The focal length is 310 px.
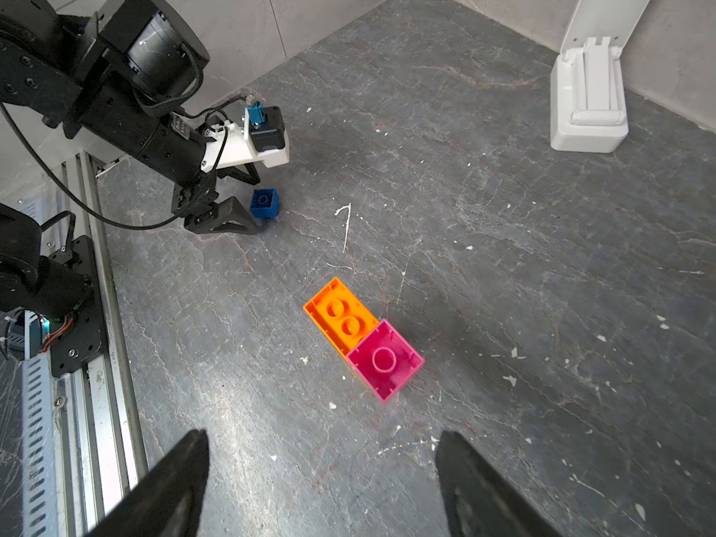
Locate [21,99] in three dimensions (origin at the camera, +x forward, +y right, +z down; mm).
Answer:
(205, -248, -117)

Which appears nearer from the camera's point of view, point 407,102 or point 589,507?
point 589,507

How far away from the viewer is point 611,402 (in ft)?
0.944

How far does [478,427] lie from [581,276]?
0.581ft

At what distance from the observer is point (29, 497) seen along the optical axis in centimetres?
29.7

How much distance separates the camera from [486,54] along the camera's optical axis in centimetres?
49.9

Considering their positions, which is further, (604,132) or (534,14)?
(534,14)

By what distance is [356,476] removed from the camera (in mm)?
282

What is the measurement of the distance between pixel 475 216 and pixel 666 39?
0.967 feet

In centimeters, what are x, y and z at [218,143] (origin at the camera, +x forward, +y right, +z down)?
(32.1, -15.1, -12.5)

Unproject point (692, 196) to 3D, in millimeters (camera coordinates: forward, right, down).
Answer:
(359, 344, -69)

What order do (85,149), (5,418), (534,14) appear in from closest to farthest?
(5,418)
(534,14)
(85,149)

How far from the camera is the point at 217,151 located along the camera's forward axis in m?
0.319

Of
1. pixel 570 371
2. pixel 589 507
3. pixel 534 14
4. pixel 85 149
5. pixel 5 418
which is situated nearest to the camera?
pixel 589 507

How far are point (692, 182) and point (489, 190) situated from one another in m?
0.196

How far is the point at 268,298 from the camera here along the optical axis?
0.367 metres

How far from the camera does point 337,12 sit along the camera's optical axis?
0.650 meters

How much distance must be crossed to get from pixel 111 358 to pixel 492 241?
47.1cm

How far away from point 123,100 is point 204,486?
29.8cm

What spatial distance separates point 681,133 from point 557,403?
33.4cm

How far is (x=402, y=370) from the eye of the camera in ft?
0.583

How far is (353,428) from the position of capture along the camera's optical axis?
29.9 cm

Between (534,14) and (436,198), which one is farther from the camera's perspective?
(534,14)
